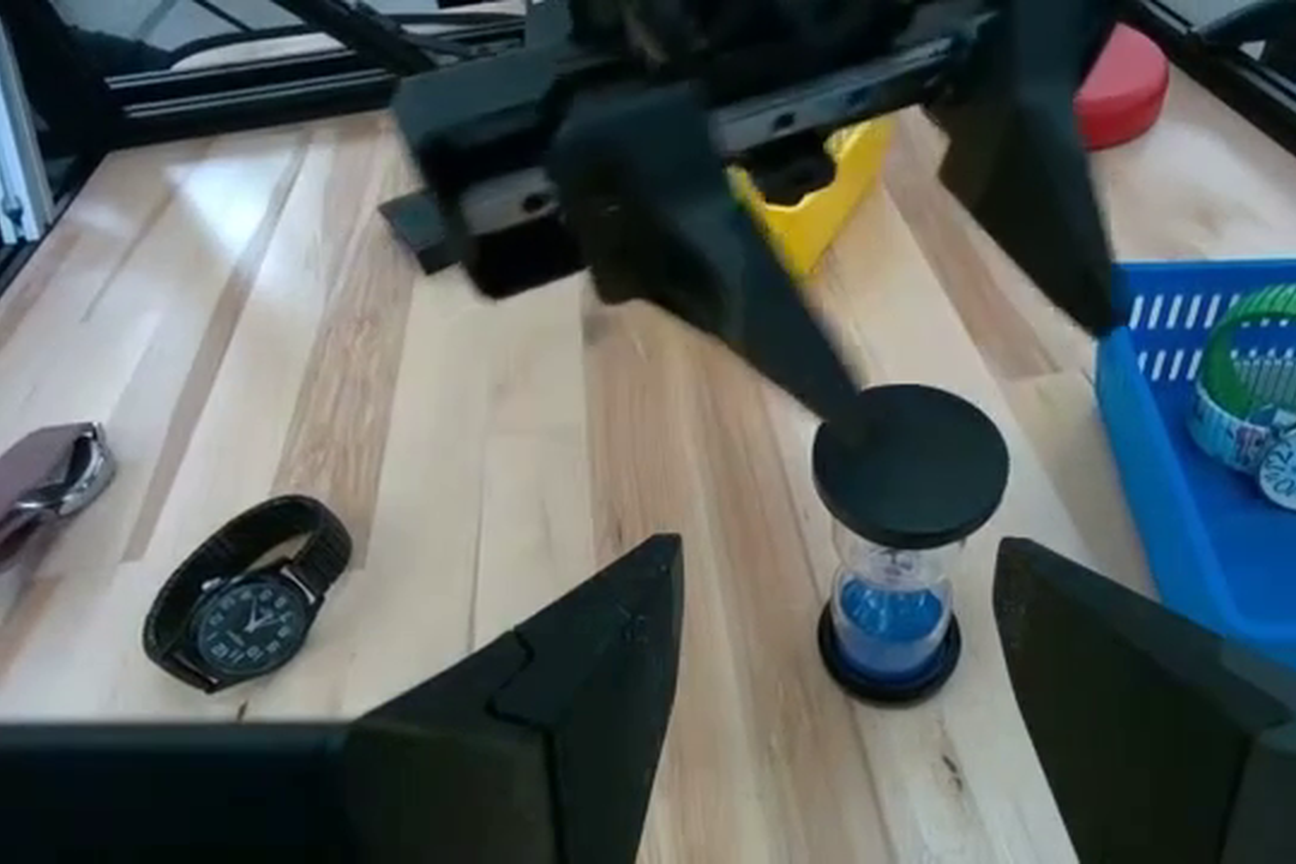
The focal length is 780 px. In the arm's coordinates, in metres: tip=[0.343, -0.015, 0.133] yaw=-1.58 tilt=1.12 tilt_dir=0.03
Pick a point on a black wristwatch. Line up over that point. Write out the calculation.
Black wristwatch: at (234, 610)
Where the gripper would land: below the image
Gap right in the image ~ -0.194 m
Gap up in the image ~ 0.069 m
Image right, in the arm's axes = (cos(yaw), sin(yaw)) = (cos(-1.58), sin(-1.58)) = (-0.009, -1.000)
Image up, in the arm's axes = (-sin(yaw), cos(yaw)) = (1.000, -0.009)
Move = gap right * image right + gap up * image up = -0.194 * (-0.009, -1.000) + 0.069 * (1.000, -0.009) = (0.071, 0.193) m
New position = tip + move = (0.343, -0.015) + (0.071, 0.193) = (0.414, 0.178) m
Length of the move = sqrt(0.071**2 + 0.193**2) = 0.206 m
Lined up before moving (within 0.02 m)? 0.206 >= 0.02, so no
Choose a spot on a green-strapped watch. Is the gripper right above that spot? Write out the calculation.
Green-strapped watch: at (1290, 421)
Where the gripper would land: below the image
Gap right in the image ~ 0.168 m
Gap up in the image ~ 0.135 m
Image right, in the arm's axes = (cos(yaw), sin(yaw)) = (cos(-1.58), sin(-1.58)) = (-0.009, -1.000)
Image up, in the arm's axes = (-sin(yaw), cos(yaw)) = (1.000, -0.009)
Move = gap right * image right + gap up * image up = 0.168 * (-0.009, -1.000) + 0.135 * (1.000, -0.009) = (0.133, -0.169) m
New position = tip + move = (0.343, -0.015) + (0.133, -0.169) = (0.476, -0.184) m
Length of the move = sqrt(0.133**2 + (-0.169)**2) = 0.215 m
Lined up (within 0.02 m)? 0.215 >= 0.02, so no
